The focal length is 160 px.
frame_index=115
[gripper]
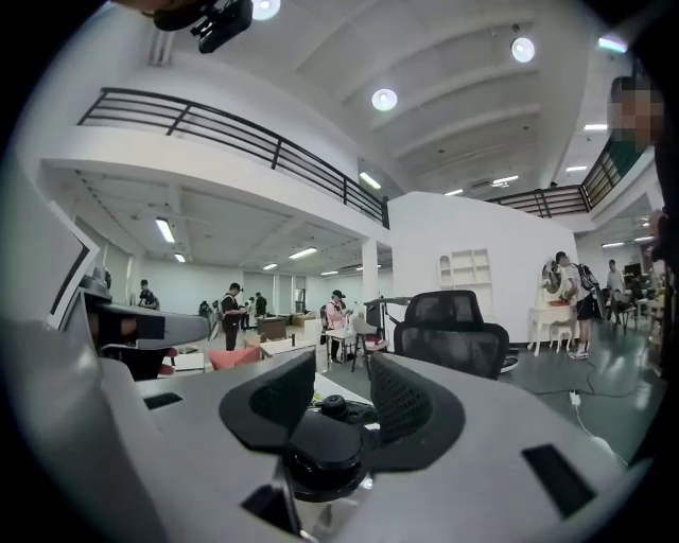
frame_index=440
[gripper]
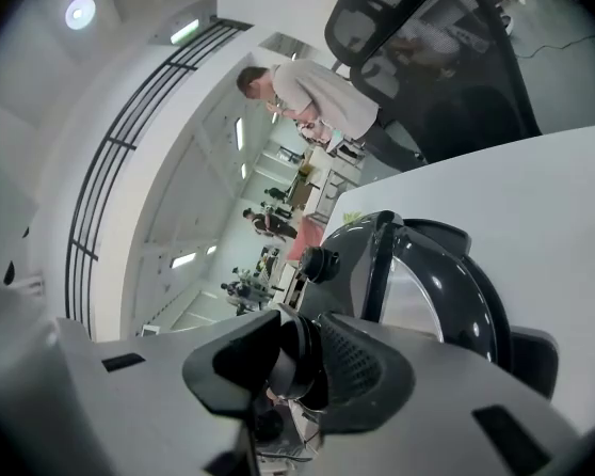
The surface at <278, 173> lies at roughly 4.44 metres from the camera.
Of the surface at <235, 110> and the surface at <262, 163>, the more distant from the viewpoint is the surface at <262, 163>.
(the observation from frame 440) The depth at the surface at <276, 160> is 4.42 metres.
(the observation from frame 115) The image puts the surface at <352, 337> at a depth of 2.70 metres.
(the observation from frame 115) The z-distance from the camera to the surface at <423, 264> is 3.63 metres.
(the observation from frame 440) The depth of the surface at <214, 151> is 3.05 metres.
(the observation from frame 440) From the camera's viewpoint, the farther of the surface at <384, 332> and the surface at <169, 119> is the surface at <169, 119>.
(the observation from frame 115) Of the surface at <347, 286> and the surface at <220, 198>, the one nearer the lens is the surface at <220, 198>.
